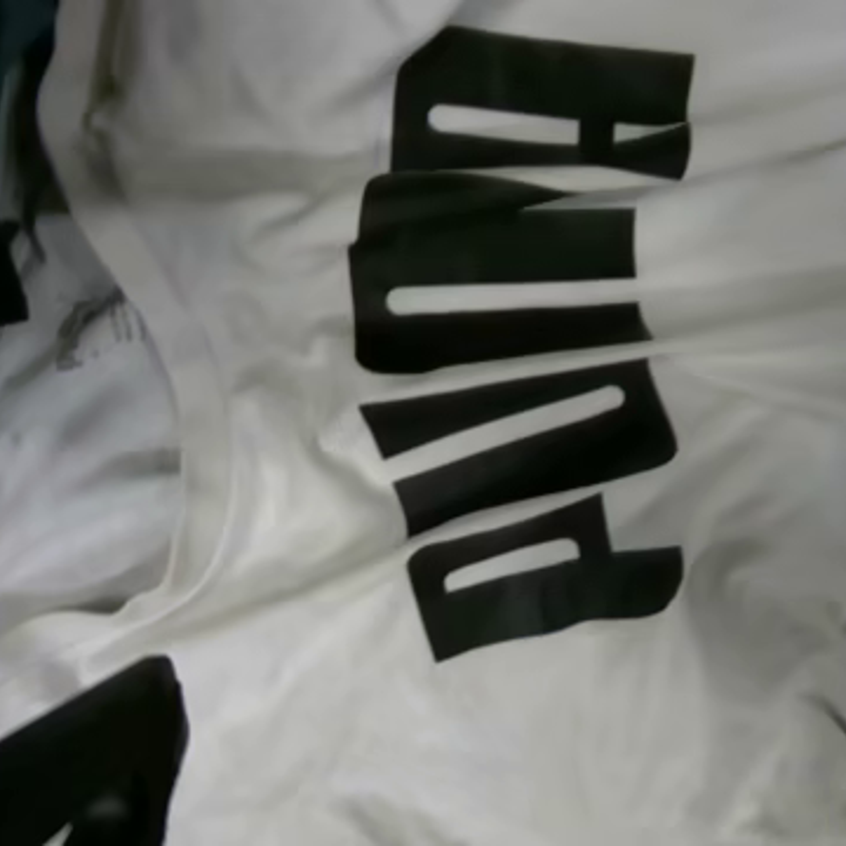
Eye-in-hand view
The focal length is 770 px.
Please say distance from gripper finger tip until the white T-shirt seen at x=715, y=341. [m]
Answer:
0.165
